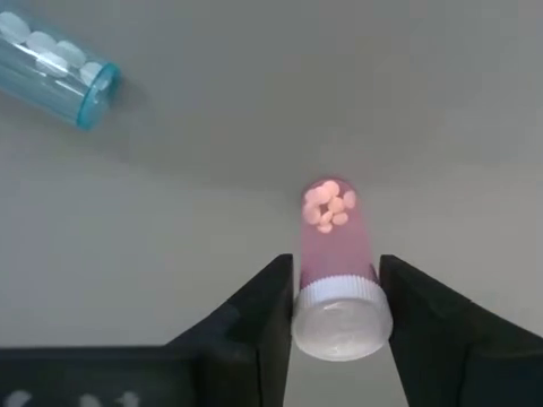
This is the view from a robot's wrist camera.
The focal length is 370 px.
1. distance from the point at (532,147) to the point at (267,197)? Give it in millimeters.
Roughly 108 mm in a straight line.
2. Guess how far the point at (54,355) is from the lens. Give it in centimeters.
Close to 3.7 cm.
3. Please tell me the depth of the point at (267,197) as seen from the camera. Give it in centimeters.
That's 15.3 cm.
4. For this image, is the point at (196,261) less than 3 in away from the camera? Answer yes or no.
no
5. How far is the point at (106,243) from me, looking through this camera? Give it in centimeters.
The depth is 16.7 cm.
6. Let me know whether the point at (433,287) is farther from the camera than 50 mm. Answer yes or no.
yes
